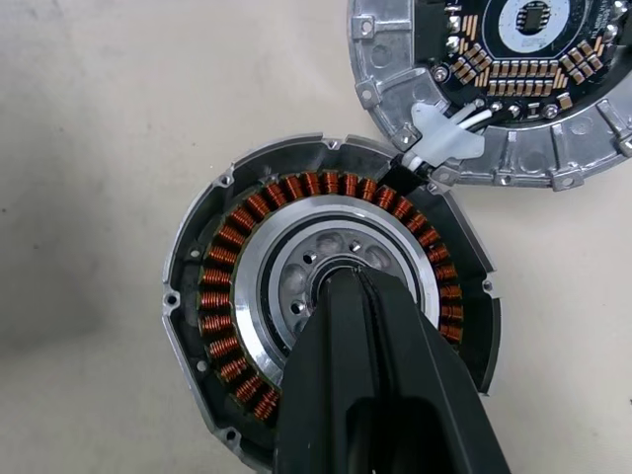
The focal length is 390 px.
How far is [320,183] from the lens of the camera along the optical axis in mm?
117

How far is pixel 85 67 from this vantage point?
13.1cm

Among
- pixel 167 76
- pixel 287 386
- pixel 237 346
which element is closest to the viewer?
pixel 287 386

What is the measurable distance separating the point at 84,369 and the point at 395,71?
12.1 cm

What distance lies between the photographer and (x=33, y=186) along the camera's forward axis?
0.380ft

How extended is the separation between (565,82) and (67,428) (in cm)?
16.5

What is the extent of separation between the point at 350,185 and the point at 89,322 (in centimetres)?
8.6

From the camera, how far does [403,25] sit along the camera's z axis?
0.103 metres

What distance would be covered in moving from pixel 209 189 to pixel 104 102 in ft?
0.204

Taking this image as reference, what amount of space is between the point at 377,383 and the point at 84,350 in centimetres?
8.9

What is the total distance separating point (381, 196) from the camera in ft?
0.397

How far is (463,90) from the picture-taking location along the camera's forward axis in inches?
4.40

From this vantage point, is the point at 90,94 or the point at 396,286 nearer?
the point at 396,286

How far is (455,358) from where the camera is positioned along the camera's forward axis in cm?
6.7

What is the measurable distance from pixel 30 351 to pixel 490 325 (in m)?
0.129

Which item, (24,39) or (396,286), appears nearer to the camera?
(396,286)

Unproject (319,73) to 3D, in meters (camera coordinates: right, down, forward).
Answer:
(0.002, -0.068, 0.157)

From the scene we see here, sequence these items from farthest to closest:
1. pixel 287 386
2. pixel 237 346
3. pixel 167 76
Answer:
pixel 167 76 > pixel 237 346 > pixel 287 386

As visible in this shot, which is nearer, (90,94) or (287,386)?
(287,386)

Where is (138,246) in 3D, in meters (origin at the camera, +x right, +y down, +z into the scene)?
(-0.055, 0.002, 0.120)

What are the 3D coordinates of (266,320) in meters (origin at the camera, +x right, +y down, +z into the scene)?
(-0.013, 0.021, 0.101)

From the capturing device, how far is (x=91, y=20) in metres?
0.137

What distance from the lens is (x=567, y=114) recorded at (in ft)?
0.357
